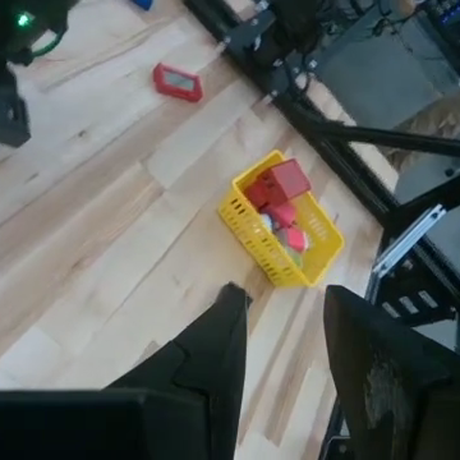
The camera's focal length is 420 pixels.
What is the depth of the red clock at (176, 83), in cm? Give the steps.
Actual size ≈ 6.8 cm
Opposite edges: (154, 76), (202, 92)
Size in the image = √((202 - 154)² + (92 - 76)²) = 51 px
Distance from the camera = focal length × actual size / size in the image = 420 × 6.8 / 51 = 56.0 cm
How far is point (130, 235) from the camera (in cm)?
42.1
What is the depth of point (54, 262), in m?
0.363
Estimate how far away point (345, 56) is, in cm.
297.8
